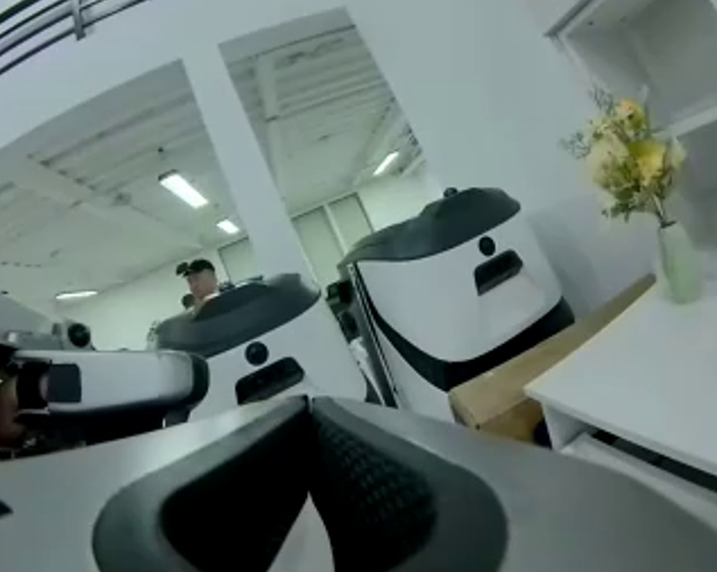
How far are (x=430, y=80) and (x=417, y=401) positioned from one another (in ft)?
4.285

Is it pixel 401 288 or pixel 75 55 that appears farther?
pixel 75 55

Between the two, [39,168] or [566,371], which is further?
[39,168]

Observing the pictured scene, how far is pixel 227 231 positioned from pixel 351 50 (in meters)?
2.990

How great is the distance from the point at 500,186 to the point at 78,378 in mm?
1435

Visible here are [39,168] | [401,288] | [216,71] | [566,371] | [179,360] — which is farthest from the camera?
[39,168]

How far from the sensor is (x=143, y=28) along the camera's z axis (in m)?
1.345

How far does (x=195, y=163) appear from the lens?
9.898 ft

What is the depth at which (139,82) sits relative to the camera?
143.5 cm

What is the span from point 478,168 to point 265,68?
1.833 meters

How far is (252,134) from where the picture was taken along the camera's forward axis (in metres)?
1.532

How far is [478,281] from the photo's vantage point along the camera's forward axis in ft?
3.056

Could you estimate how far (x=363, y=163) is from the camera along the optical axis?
4546 millimetres

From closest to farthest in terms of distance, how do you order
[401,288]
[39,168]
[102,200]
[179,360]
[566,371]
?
[179,360] < [566,371] < [401,288] < [39,168] < [102,200]

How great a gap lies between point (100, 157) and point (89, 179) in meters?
0.353

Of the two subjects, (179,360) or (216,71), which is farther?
(216,71)

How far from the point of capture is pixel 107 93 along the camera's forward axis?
1.373 m

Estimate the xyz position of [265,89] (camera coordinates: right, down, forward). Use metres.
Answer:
(-0.733, -1.603, 2.401)

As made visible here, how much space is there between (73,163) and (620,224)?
340.0cm

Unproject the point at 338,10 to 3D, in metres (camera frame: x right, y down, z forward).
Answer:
(-0.073, -1.648, 1.635)

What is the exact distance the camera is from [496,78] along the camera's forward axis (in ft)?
3.362

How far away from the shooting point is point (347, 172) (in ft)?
15.452

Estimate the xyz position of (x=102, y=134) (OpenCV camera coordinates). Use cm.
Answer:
(-193.0, -110.2, 195.8)
